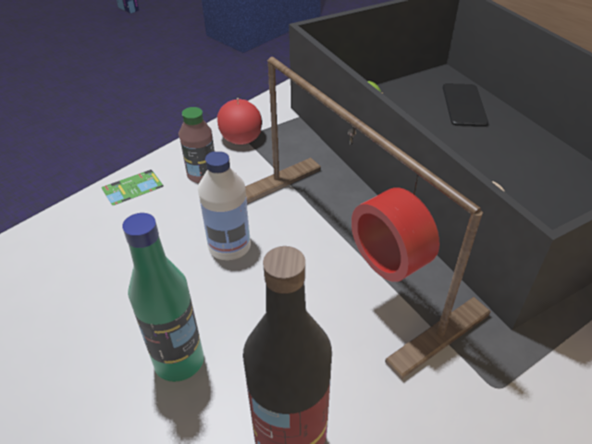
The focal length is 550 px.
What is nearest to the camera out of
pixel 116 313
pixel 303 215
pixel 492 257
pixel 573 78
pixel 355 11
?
pixel 492 257

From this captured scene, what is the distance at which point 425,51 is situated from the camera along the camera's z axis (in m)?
1.138

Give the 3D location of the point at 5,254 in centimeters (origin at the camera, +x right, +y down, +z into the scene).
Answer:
(-41.0, 4.6, 80.2)

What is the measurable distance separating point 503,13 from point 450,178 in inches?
19.55

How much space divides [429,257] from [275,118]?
0.335 meters

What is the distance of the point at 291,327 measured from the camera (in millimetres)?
414

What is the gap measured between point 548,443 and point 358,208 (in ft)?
1.103

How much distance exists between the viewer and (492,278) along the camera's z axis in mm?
692

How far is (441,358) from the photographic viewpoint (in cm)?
66.7

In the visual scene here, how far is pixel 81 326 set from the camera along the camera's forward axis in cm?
71.2

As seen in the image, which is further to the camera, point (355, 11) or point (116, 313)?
point (355, 11)

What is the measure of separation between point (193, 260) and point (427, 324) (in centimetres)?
33.8

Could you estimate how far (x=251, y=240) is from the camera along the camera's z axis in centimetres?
81.7

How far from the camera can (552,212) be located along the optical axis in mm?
848

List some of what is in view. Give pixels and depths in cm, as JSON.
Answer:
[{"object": "bottle", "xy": [195, 143], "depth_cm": 85.6}, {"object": "phone", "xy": [464, 104], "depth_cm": 106.0}]

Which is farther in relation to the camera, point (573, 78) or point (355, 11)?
point (355, 11)

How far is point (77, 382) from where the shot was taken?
65.5 centimetres

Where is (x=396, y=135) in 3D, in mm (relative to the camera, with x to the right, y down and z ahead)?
(144, -124, 776)
